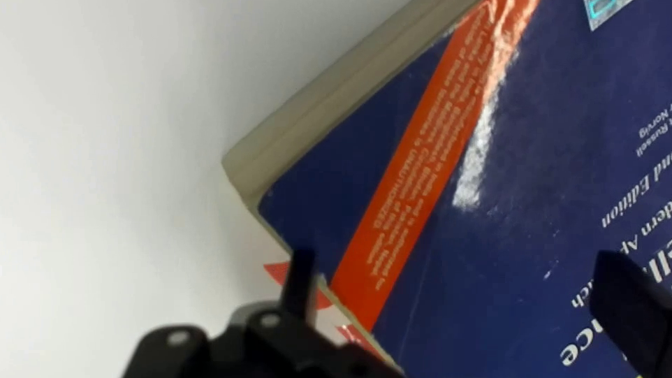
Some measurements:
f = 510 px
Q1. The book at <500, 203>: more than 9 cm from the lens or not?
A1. yes

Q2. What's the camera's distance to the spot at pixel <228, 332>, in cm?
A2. 11.9 cm or so.

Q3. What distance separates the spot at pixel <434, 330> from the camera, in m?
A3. Maybe 0.193 m.

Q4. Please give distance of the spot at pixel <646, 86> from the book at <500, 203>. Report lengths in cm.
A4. Just about 8.0 cm.

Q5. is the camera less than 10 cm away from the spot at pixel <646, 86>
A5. no

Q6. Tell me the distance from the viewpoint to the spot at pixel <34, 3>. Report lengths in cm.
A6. The spot at pixel <34, 3> sits about 16.4 cm away.

